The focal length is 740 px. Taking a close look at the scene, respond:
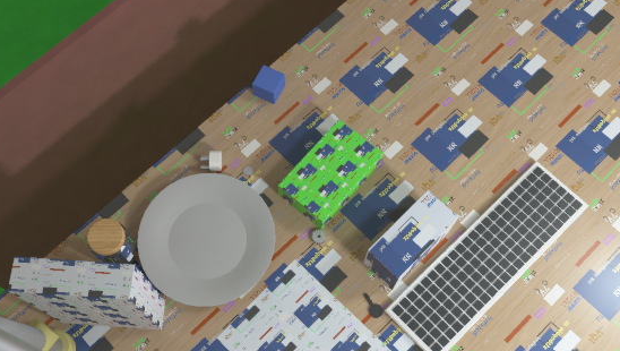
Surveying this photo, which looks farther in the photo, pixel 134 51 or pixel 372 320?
pixel 134 51

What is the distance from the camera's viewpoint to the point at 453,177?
4.915 ft

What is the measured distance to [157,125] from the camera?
78.83 inches

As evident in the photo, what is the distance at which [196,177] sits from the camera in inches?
57.64

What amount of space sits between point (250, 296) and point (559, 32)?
2.854 ft

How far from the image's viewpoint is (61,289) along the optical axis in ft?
3.65

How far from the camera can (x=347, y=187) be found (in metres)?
1.43

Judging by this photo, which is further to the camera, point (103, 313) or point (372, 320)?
point (372, 320)

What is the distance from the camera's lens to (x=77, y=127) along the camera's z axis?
1703 mm

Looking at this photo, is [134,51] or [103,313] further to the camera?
[134,51]

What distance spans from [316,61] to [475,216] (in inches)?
18.29

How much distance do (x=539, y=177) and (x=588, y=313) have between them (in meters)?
0.27

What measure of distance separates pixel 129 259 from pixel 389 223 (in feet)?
1.67

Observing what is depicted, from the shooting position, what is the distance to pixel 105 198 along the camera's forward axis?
2.08 meters

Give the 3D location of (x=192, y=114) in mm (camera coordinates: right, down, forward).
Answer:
(-339, -175, 2123)

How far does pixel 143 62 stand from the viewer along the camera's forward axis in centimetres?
171.9

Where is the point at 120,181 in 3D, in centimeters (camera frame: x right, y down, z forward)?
(-53.9, 1.8, 207.7)
